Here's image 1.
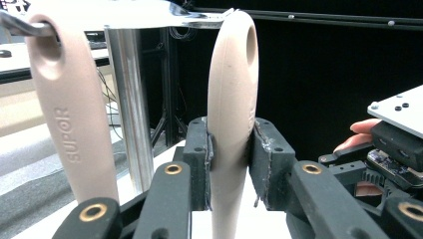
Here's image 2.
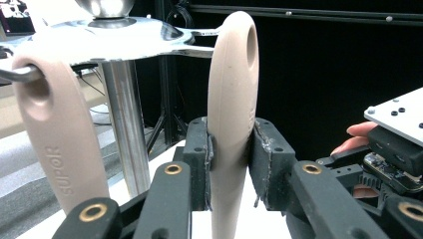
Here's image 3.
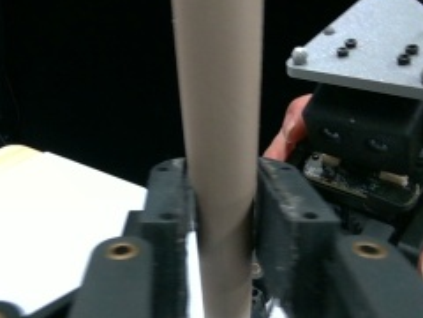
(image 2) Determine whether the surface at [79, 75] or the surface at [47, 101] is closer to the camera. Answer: The surface at [47, 101]
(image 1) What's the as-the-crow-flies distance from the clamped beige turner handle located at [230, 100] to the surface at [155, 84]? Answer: 146.4 centimetres
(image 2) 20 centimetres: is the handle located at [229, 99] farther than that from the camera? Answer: Nope
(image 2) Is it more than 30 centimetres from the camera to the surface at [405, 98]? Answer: Nope
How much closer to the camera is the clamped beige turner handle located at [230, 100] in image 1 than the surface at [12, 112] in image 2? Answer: 116.4 centimetres
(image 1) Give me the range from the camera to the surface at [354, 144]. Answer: 22.9 centimetres
